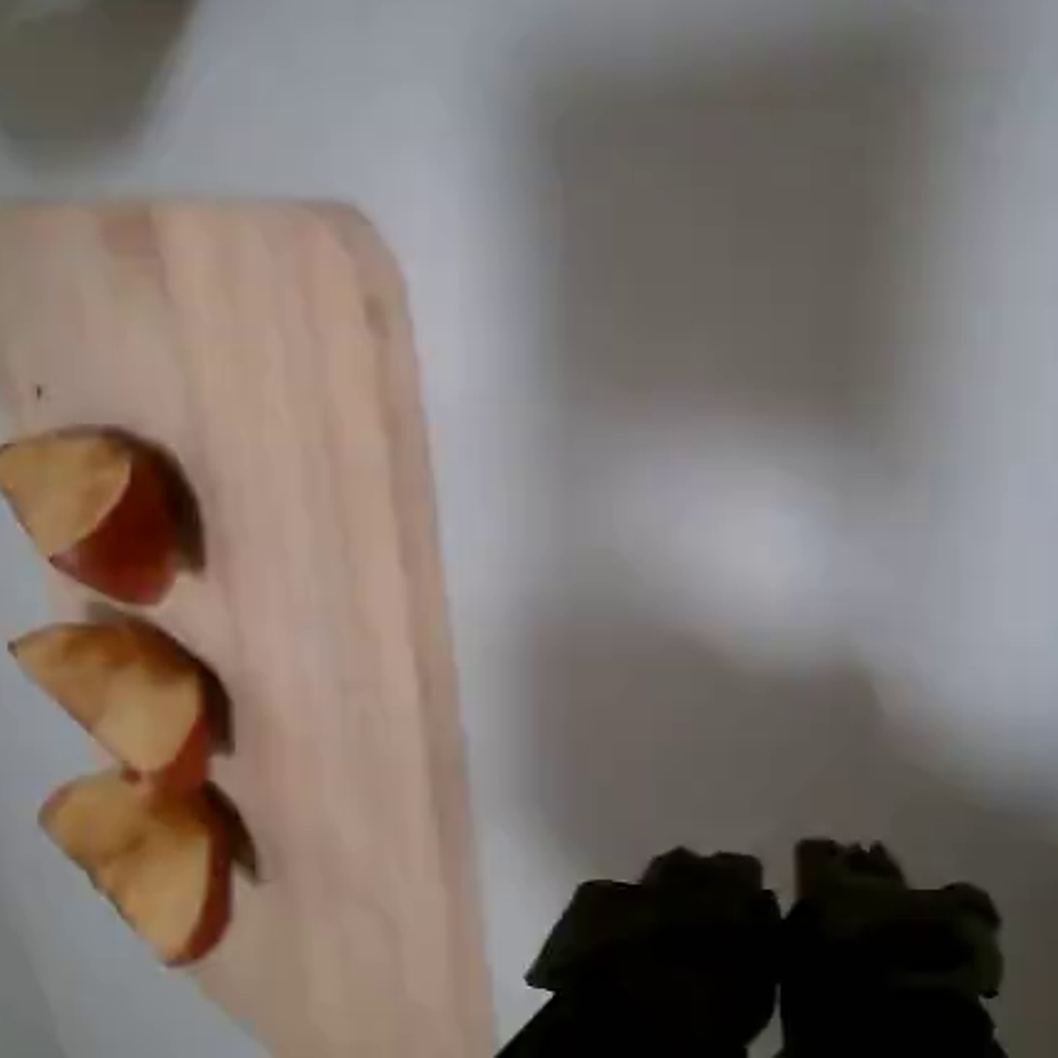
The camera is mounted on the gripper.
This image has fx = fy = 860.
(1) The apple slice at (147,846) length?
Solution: Estimated 1.5 inches.
